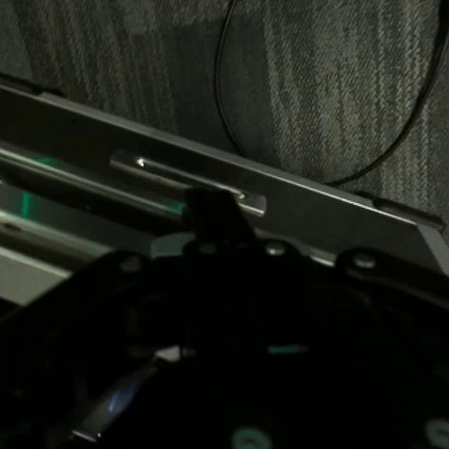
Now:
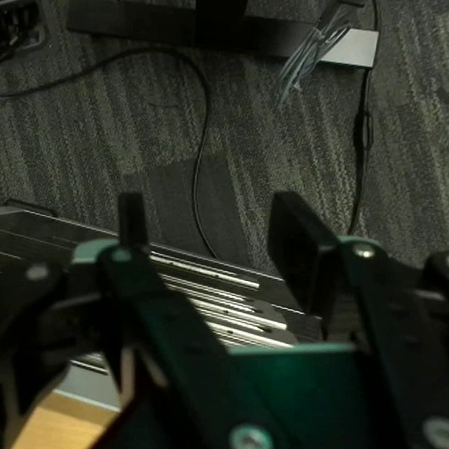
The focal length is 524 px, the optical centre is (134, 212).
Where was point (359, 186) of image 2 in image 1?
[433, 71]
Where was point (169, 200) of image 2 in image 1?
[184, 72]
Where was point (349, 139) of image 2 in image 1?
[435, 4]
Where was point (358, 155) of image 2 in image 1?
[441, 29]
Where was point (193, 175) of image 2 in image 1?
[217, 41]
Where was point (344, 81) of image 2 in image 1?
out of view
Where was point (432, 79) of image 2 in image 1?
out of view
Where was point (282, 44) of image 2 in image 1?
out of view
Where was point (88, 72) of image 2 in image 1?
out of view
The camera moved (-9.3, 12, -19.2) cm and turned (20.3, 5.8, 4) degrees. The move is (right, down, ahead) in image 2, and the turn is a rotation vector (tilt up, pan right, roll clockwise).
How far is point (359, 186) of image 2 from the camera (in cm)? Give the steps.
Same point in image 1: (433, 71)
Lens distortion: small
Corrected for the turn = (433, 71) rotated by (-20.3, -5.8, -4) degrees = (354, 245)
Disparity in y = 245 − 186 = 59 px
Pixels from centre = 245 − 212 = 33 px
Depth = (focal length × move down − pixels from centre × move ahead) ÷ disparity = (524 × 12 − 33 × (-19.2)) ÷ 59 = (6288 − (-633.6)) ÷ 59 = 6921.6 ÷ 59 = 117.3 cm
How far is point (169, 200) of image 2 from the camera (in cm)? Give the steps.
Same point in image 1: (184, 72)
Lens distortion: small
Corrected for the turn = (184, 72) rotated by (-20.3, -5.8, -4) degrees = (126, 260)
Disparity in y = 260 − 200 = 60 px
Pixels from centre = 260 − 212 = 48 px
Depth = (focal length × move down − pixels from centre × move ahead) ÷ disparity = (524 × 12 − 48 × (-19.2)) ÷ 60 = (6288 − (-921.6)) ÷ 60 = 7209.6 ÷ 60 = 120.2 cm
